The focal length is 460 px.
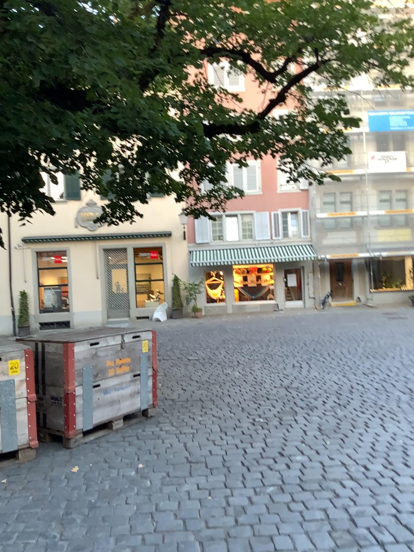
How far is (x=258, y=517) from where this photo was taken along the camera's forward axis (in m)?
2.77

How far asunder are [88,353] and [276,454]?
194 cm

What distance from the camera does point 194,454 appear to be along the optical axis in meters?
3.75

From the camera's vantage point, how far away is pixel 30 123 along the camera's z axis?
4.02 m

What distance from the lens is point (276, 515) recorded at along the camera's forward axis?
2.78 m

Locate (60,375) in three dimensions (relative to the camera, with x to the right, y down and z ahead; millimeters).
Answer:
(-1341, 968, 4207)

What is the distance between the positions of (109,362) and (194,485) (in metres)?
1.74

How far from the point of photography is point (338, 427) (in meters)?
4.25

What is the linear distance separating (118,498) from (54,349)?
1.67m

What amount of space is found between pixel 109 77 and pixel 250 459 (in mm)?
3192

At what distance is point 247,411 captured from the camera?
4805 millimetres

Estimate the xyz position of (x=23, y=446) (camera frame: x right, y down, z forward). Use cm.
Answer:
(-152, 147, 380)

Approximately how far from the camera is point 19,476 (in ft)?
11.4

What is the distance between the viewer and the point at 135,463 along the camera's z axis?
3605 millimetres

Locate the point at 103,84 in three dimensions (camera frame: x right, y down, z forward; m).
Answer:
(-0.81, -1.47, 3.61)

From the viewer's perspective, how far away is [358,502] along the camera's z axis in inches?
114
